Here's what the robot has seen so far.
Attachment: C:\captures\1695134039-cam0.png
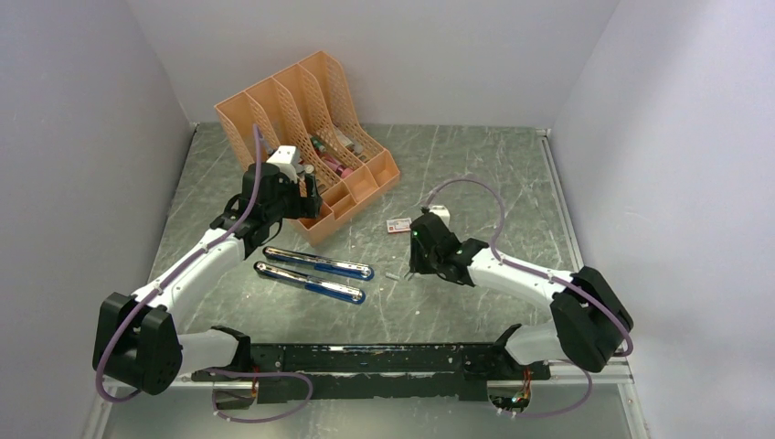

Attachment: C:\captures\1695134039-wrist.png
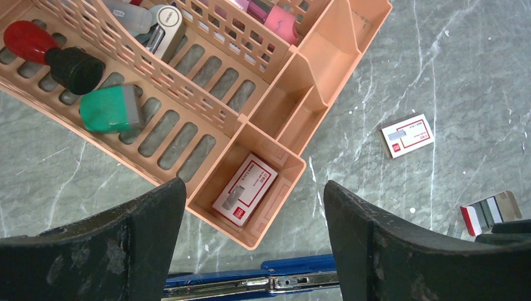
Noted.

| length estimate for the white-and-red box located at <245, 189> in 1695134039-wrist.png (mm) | 71 |
